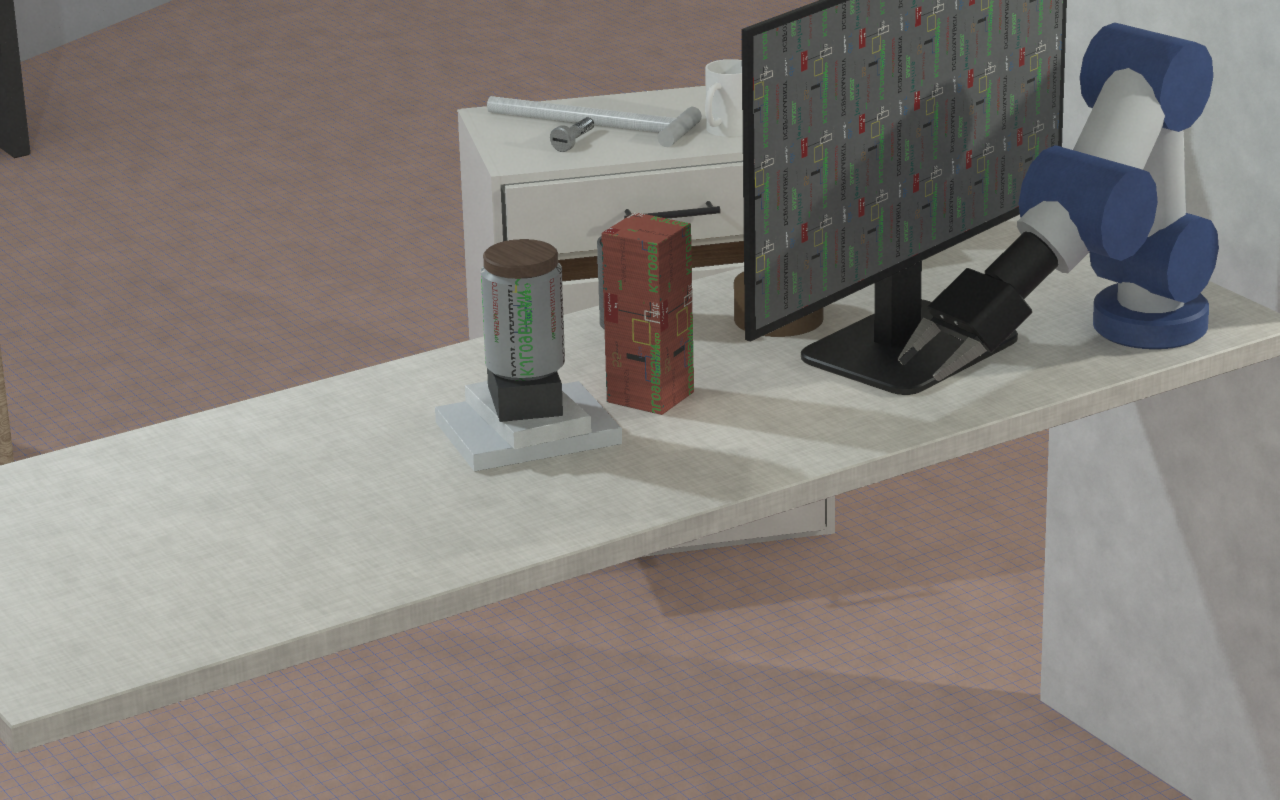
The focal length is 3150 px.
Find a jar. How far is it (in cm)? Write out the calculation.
Position in the image: (522, 309)
Opposite edges: (519, 239), (526, 380)
Span in the image = sqrt((526 - 519)^2 + (380 - 239)^2) = 141 px
Real span: about 15.1 cm
Depth = focal length * real span / span in the image = 3150 * 15.1 / 141 = 337.3 cm
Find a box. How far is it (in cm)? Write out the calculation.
Position in the image: (648, 312)
Opposite edges: (645, 214), (651, 412)
Span in the image = sqrt((651 - 645)^2 + (412 - 214)^2) = 198 px
Real span: about 21.9 cm
Depth = focal length * real span / span in the image = 3150 * 21.9 / 198 = 348.4 cm
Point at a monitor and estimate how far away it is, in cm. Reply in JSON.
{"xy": [886, 160], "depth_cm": 348.9}
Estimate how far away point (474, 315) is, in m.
4.904
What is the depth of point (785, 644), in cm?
460.8
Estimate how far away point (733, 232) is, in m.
4.669
